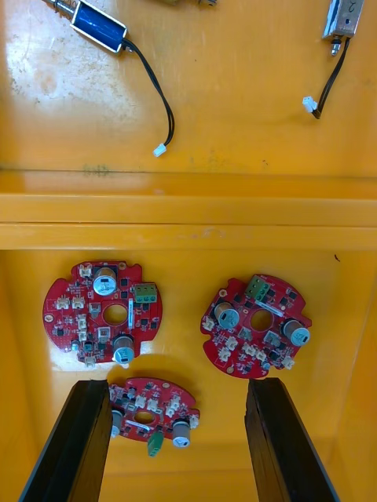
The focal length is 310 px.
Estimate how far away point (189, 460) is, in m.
0.313
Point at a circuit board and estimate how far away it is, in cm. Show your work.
Position in the image: (254, 328)
Opposite edges: (227, 373), (284, 281)
Span in the image = √((284 − 227)² + (373 − 281)²) = 108 px
True span ≈ 9.1 cm
Distance from the camera = focal length × true span ÷ span in the image = 310 × 9.1 ÷ 108 = 26.1 cm
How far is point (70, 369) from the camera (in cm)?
26.9
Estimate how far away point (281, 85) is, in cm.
20.4
